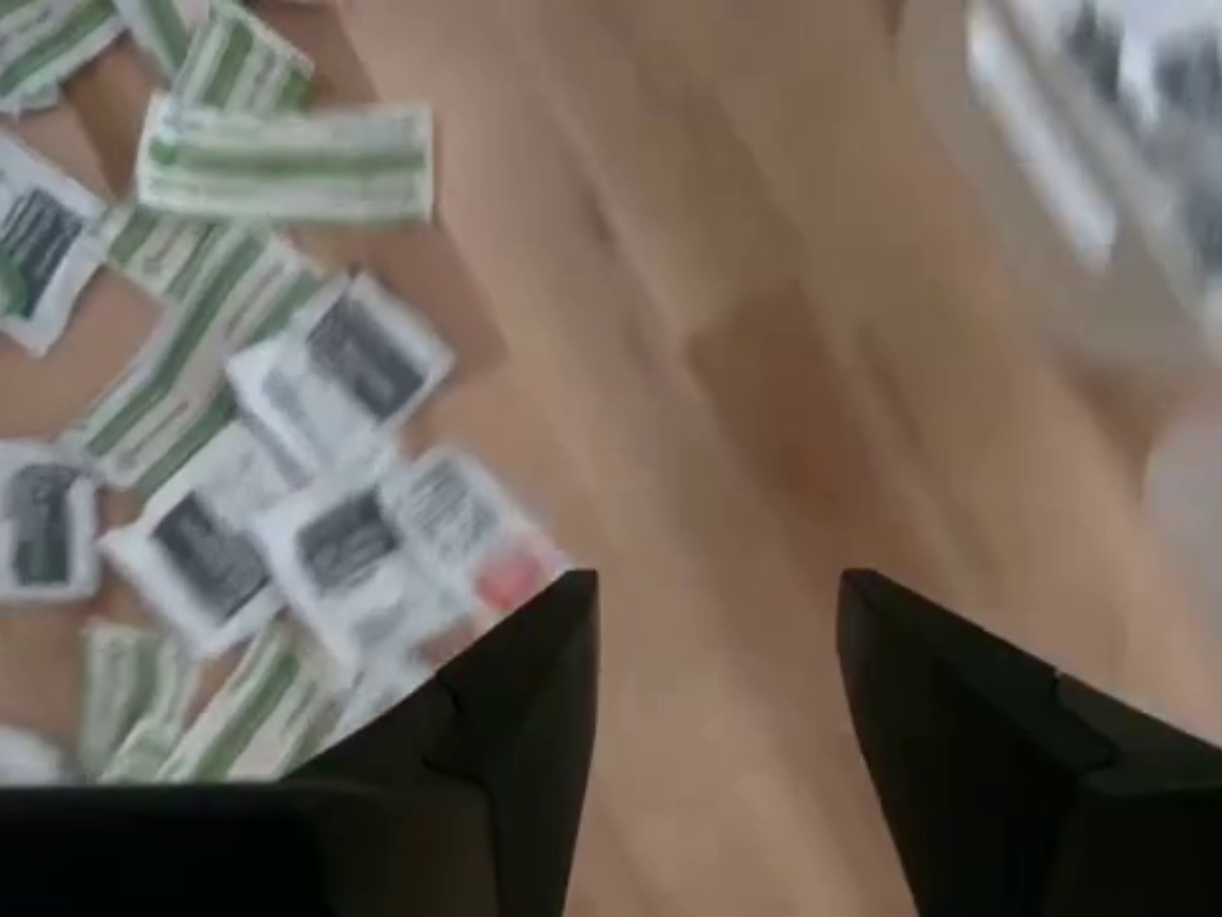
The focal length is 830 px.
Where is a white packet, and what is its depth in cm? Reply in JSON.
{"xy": [11, 492], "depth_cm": 24.9}
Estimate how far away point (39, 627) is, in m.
0.247
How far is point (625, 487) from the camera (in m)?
0.234
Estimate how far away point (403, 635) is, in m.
0.236
